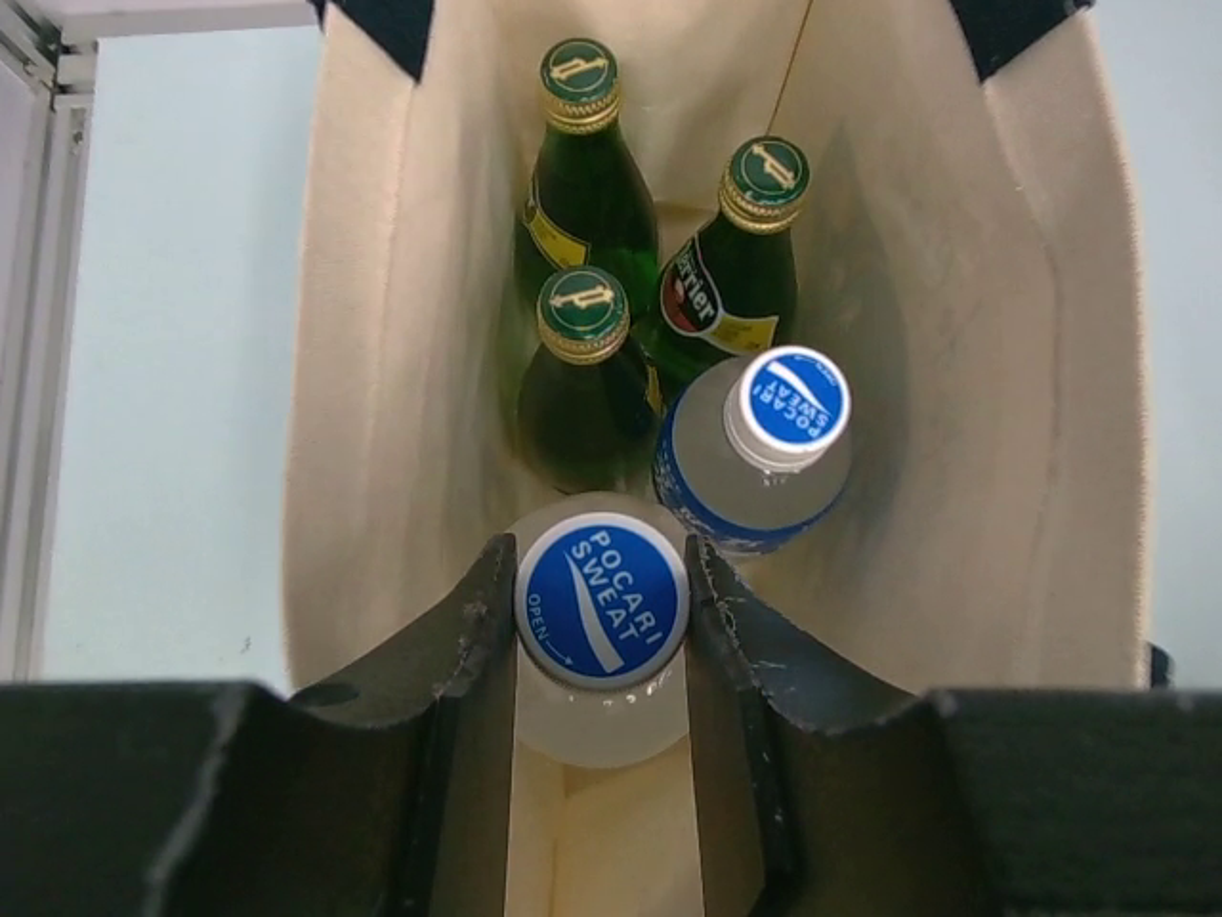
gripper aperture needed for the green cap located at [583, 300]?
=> 2.6 cm
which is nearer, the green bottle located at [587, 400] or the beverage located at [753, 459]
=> the beverage
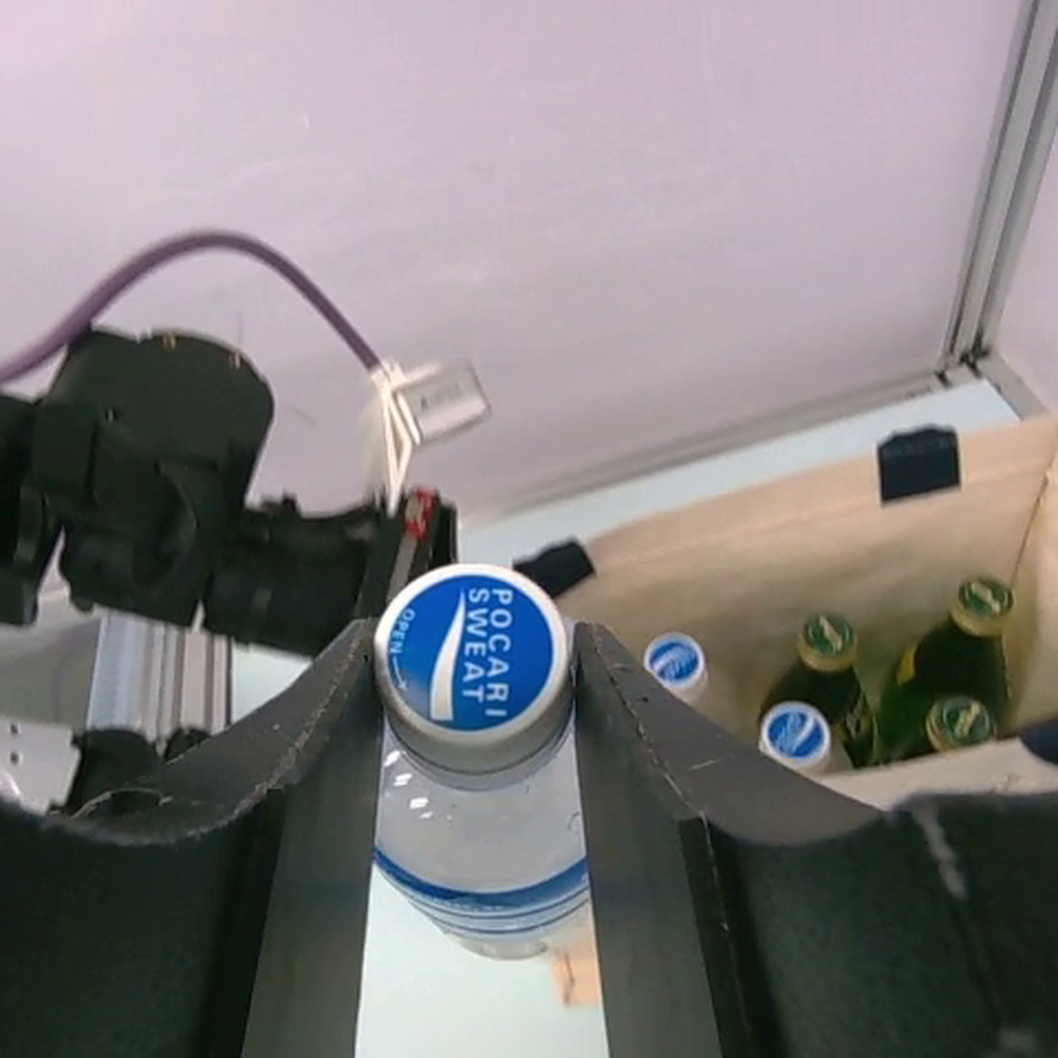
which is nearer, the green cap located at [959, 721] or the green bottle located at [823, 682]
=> the green cap
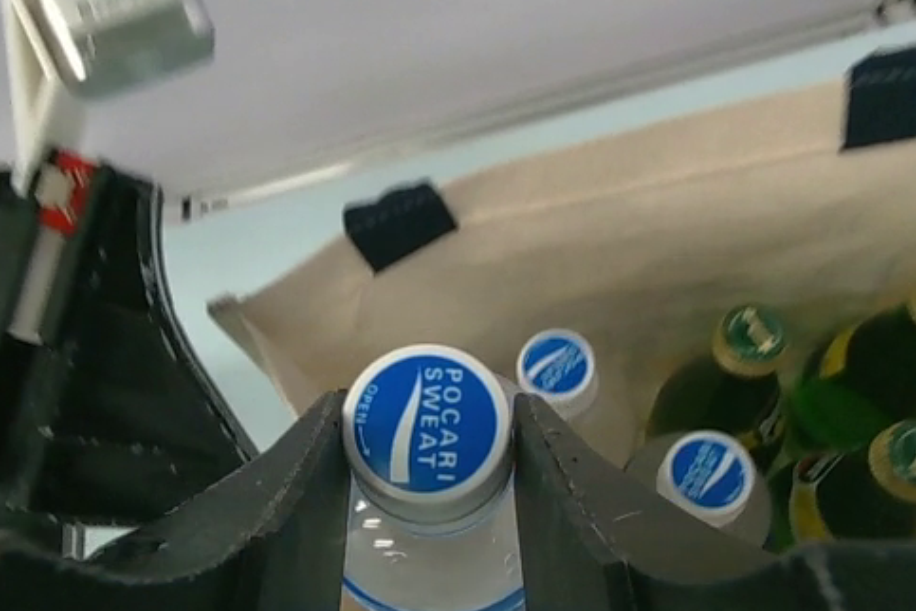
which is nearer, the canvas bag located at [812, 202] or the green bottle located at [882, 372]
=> the canvas bag
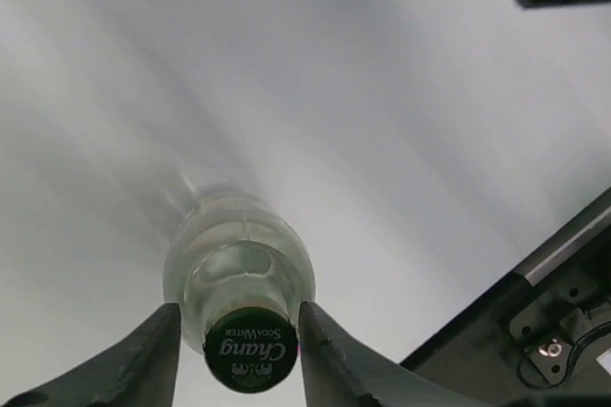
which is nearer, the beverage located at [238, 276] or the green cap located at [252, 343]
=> the green cap
